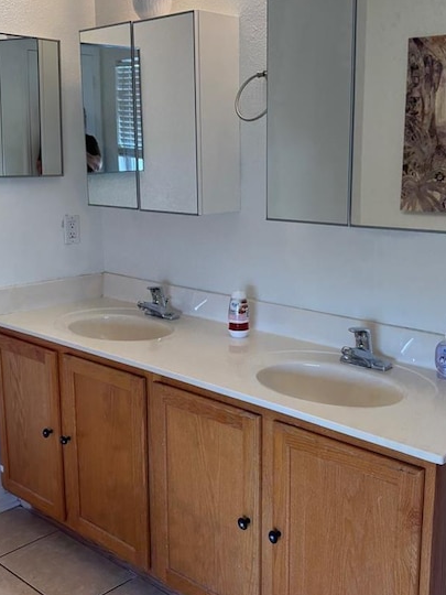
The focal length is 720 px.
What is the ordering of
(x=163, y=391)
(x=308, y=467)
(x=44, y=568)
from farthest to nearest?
(x=44, y=568), (x=163, y=391), (x=308, y=467)

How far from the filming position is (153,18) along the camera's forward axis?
238 cm

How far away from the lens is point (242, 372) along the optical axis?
2.01m

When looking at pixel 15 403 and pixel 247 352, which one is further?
pixel 15 403

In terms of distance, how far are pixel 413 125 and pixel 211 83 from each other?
0.75 m

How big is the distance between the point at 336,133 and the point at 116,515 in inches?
54.0

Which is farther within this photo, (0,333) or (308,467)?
(0,333)

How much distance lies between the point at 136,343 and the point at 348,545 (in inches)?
38.0

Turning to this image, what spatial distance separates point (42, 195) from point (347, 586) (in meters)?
1.84

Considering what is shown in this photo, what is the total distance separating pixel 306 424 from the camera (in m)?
1.73

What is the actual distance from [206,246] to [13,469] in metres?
1.13

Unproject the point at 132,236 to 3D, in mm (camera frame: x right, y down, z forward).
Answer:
(-366, -248, 2913)

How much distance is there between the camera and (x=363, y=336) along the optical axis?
6.80ft

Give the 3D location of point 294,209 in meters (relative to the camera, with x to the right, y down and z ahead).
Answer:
(0.21, -0.26, 2.14)

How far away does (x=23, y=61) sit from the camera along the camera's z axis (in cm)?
264

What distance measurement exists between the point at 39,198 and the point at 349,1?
1.45m

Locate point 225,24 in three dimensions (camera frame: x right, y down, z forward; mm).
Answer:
(7, -882, 2317)

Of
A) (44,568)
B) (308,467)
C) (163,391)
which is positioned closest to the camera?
(308,467)

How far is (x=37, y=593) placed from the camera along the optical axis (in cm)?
233

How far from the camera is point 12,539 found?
2.66 meters

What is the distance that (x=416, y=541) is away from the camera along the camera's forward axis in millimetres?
1562

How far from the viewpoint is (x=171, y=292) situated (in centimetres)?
276

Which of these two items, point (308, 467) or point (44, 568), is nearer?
point (308, 467)
